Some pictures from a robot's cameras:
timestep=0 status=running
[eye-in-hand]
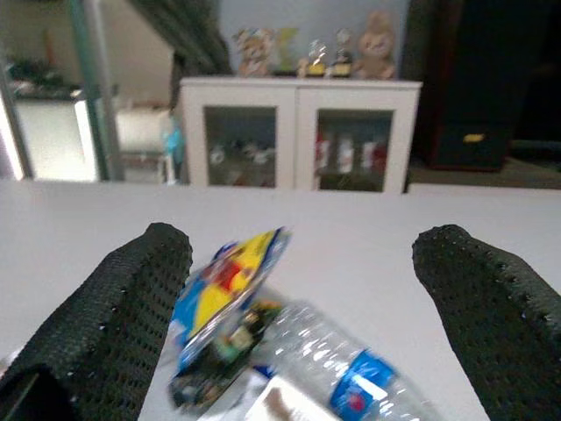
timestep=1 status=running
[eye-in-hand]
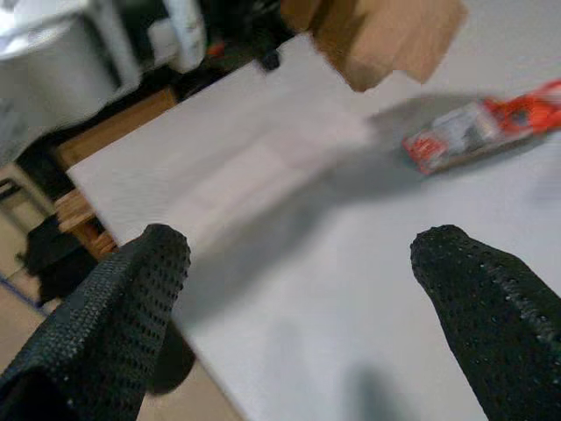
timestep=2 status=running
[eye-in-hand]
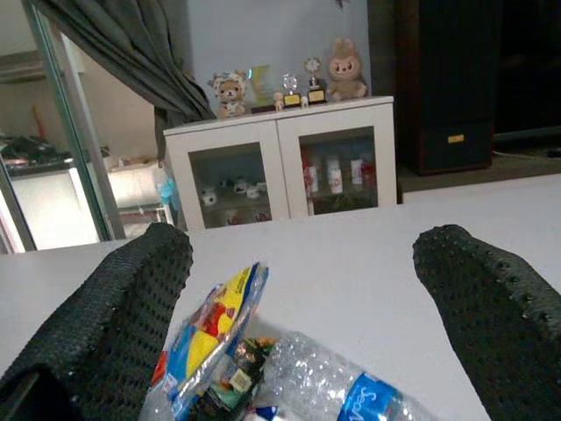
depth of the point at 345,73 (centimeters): 117.7
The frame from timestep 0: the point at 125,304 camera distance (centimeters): 6.7
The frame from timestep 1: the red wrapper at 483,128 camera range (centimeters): 26.5
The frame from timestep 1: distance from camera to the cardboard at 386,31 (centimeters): 23.5
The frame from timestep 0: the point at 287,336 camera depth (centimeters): 26.6
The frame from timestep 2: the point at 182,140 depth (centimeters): 107.3
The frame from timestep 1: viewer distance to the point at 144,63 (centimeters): 18.8
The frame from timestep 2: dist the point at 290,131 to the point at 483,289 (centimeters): 100.4
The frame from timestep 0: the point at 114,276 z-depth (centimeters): 6.9
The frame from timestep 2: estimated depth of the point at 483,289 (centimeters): 7.4
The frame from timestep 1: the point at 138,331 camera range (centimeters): 7.2
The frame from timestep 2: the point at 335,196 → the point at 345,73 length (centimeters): 41.3
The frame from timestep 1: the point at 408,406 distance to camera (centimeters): 14.3
